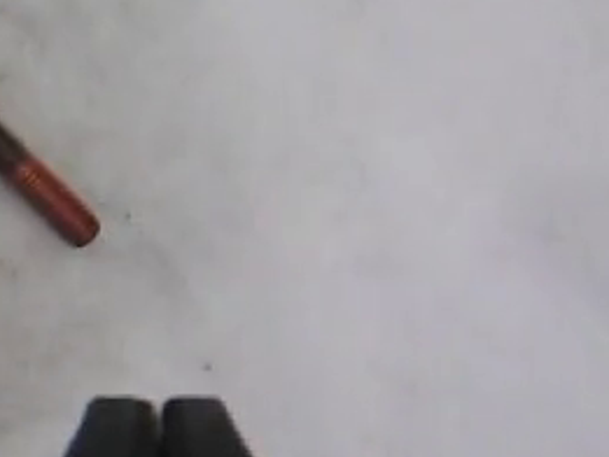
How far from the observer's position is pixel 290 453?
0.306 m

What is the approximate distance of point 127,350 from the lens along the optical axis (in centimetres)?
27.9

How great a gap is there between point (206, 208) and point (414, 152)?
0.078 m

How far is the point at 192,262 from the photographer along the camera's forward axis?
0.965 ft

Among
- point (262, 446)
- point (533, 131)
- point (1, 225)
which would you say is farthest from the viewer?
point (533, 131)

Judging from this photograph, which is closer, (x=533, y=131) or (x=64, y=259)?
(x=64, y=259)

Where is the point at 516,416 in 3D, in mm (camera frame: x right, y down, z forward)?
(62, 55, 361)

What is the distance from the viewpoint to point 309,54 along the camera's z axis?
0.328m

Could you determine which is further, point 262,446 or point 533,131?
point 533,131

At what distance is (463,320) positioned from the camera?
35.2 cm

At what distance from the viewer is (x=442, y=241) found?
35.2cm

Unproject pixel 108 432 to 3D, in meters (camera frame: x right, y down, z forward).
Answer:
(-0.018, 0.019, 0.105)

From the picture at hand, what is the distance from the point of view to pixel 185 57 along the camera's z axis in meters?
0.302

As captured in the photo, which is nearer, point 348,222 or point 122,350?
point 122,350

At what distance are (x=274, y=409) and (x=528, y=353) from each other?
0.323ft

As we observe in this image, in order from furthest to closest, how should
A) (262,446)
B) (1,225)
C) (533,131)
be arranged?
1. (533,131)
2. (262,446)
3. (1,225)

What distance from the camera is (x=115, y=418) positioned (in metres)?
0.109

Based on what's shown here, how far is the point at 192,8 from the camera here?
1.001 ft

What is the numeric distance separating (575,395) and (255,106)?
14.2 cm

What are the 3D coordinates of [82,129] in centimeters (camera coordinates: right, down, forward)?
(-5.4, -2.4, 28.0)

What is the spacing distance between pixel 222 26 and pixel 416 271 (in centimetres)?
9.2

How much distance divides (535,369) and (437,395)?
0.136ft
